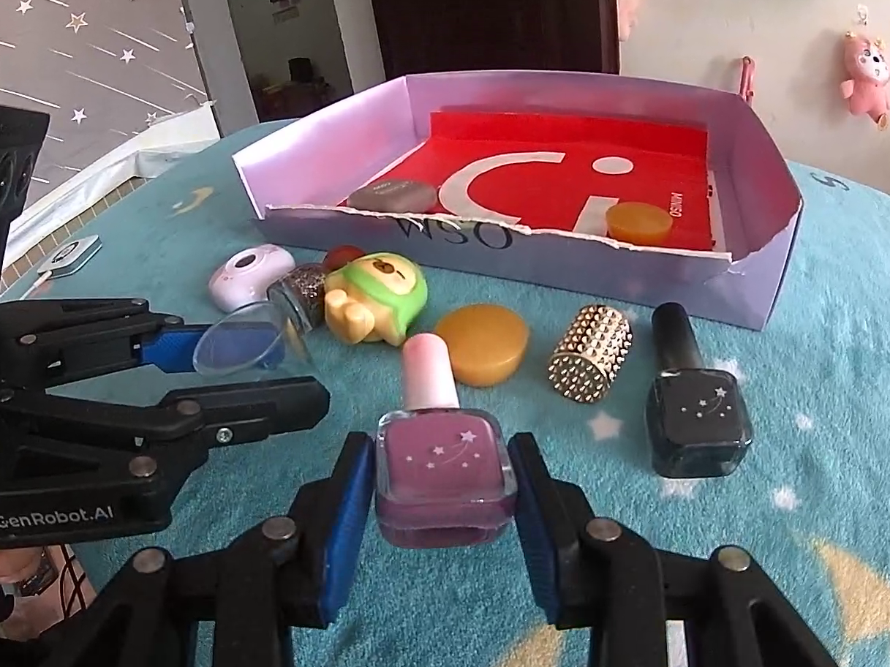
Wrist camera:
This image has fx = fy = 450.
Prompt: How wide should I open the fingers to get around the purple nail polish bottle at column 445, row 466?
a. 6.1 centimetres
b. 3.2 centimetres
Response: b.

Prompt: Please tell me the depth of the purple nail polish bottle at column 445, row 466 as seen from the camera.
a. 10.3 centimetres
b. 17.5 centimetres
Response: a.

